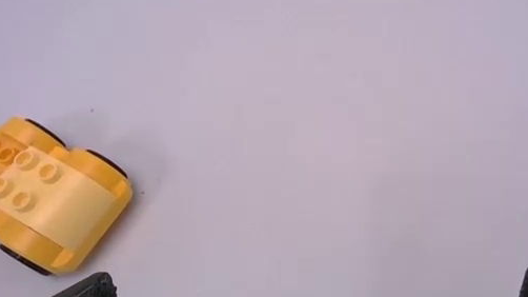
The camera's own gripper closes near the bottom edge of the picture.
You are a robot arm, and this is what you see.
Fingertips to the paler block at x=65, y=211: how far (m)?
Around 0.150 m to the paler block at x=65, y=211.
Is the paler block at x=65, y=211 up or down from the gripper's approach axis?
Move the gripper down.
